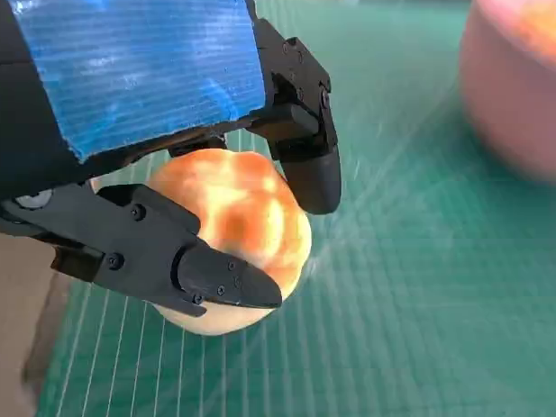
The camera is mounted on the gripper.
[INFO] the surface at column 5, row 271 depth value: 6.9 in
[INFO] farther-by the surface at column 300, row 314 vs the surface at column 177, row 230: 3.6 in
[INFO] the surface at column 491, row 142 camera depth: 9.2 in
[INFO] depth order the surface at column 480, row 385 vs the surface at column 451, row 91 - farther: The surface at column 451, row 91
